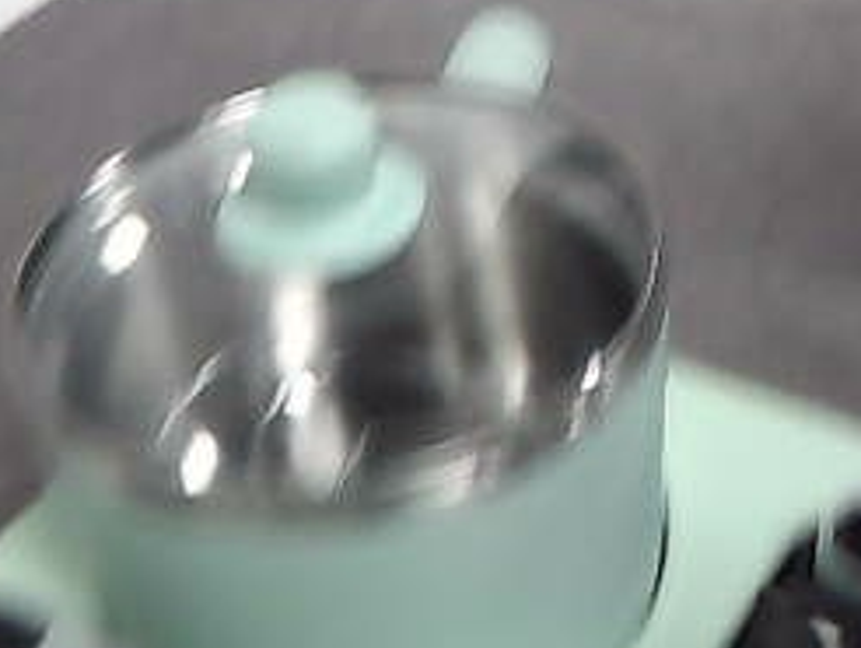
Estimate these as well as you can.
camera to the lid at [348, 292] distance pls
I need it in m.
0.379
